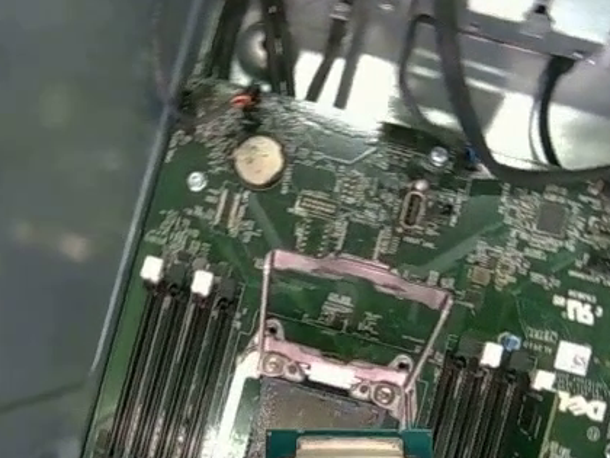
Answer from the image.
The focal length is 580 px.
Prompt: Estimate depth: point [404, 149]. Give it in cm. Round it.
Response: 24 centimetres

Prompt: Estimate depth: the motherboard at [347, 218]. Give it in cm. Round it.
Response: 24 centimetres

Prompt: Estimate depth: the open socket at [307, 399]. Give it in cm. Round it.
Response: 23 centimetres

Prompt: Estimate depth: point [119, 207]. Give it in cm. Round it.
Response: 22 centimetres

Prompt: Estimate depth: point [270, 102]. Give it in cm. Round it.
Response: 25 centimetres

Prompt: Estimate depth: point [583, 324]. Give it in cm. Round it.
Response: 23 centimetres

